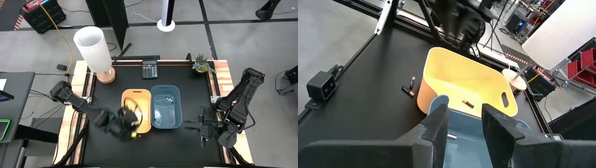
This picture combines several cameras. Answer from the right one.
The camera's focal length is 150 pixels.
### the move, not forward, that aims the claw at the silvery battery at (451, 136) in cm? Positive means right and down.
[-0.3, 21.2]

### Give me the range from the camera to the silvery battery at (451, 136). Report lengths in cm.
40.0

